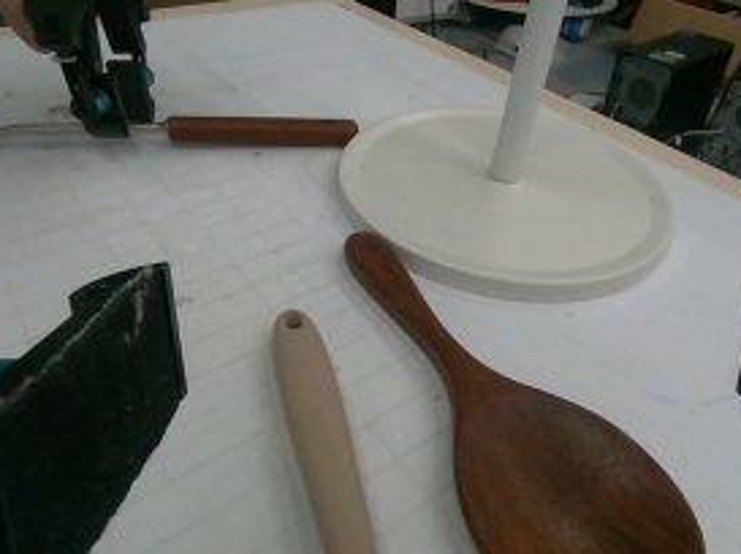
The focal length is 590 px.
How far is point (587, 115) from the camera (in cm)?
50.5
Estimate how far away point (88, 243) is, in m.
0.31
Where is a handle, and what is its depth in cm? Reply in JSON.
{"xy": [305, 378], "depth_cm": 22.8}
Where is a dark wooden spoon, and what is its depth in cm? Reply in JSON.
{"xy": [576, 511], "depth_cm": 19.3}
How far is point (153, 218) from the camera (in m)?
0.33
